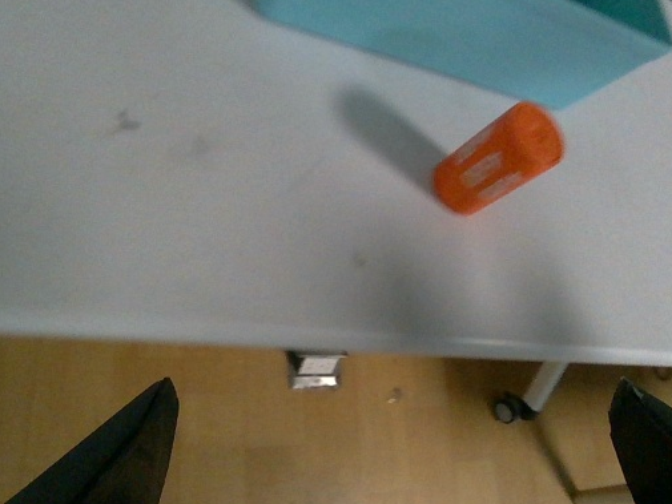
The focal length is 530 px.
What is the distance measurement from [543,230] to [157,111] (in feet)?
0.989

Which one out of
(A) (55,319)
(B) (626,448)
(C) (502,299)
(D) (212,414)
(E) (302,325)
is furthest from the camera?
(D) (212,414)

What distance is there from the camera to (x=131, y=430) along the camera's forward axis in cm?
8.1

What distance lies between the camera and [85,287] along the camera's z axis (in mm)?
257

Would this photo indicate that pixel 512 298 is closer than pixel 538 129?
No

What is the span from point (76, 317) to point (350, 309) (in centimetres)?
15.0

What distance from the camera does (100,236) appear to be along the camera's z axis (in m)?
0.269

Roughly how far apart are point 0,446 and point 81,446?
3.195ft

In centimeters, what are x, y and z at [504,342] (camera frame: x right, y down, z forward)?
(11.8, 6.3, 36.7)

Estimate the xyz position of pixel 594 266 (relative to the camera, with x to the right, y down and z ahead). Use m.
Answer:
(0.216, 0.012, 0.442)

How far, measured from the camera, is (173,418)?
98 millimetres

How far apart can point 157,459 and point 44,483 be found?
2.1 centimetres

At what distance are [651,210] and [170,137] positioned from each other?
1.473 ft

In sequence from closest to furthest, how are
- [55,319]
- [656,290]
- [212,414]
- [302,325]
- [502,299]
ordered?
1. [55,319]
2. [302,325]
3. [502,299]
4. [656,290]
5. [212,414]

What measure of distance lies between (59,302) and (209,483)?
0.853 metres

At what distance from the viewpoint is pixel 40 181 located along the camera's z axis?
0.873ft

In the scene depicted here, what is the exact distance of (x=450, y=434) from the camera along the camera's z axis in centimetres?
128.3

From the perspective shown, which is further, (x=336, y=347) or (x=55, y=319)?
(x=336, y=347)

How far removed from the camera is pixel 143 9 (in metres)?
0.327

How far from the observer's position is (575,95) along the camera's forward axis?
46.5 centimetres

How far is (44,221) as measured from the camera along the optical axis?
26.0 centimetres

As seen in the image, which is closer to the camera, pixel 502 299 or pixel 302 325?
pixel 302 325

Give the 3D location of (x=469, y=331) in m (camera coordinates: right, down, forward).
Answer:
(0.090, 0.054, 0.356)
